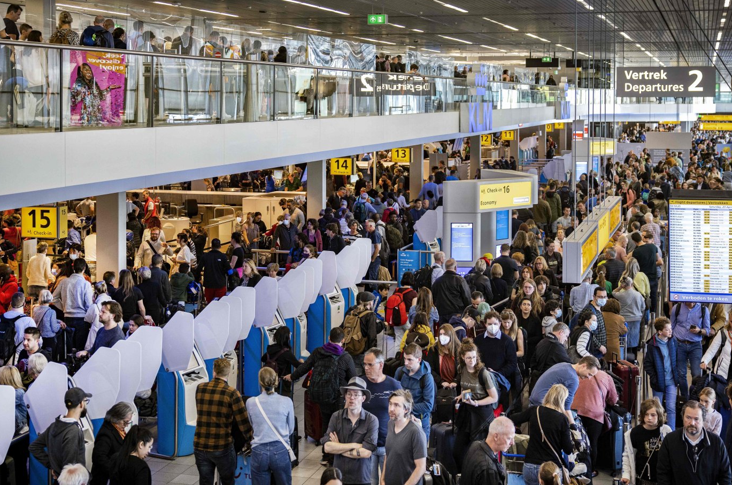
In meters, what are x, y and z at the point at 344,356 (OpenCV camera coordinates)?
(-0.20, 1.08, 8.65)

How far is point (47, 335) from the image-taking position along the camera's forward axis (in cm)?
982

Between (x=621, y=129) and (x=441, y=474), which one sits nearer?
(x=441, y=474)

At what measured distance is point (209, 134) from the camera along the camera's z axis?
13.0 meters

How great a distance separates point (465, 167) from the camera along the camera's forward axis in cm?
3466

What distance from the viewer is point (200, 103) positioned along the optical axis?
1279 centimetres

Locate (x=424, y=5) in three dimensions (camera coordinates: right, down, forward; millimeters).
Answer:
(1708, -6971, 26790)

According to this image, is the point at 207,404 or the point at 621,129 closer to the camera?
the point at 207,404

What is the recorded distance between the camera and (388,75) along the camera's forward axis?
19.8 metres

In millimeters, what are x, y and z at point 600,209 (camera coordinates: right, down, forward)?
(3202, -456, 12524)

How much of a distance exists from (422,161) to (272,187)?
4825 mm

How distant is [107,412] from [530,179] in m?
10.9

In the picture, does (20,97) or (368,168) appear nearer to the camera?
(20,97)

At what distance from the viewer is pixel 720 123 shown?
45925mm

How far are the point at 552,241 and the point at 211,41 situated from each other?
6.95 m

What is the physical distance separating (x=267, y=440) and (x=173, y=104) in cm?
657

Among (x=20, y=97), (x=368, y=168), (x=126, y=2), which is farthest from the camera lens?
(x=368, y=168)

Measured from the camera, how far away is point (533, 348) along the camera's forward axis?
34.0ft

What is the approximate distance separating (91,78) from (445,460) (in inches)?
230

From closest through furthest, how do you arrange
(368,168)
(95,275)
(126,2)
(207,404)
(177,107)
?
(207,404) < (177,107) < (95,275) < (126,2) < (368,168)

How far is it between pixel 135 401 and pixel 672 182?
2039 centimetres

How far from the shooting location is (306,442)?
32.1 ft

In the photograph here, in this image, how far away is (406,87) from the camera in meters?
21.2
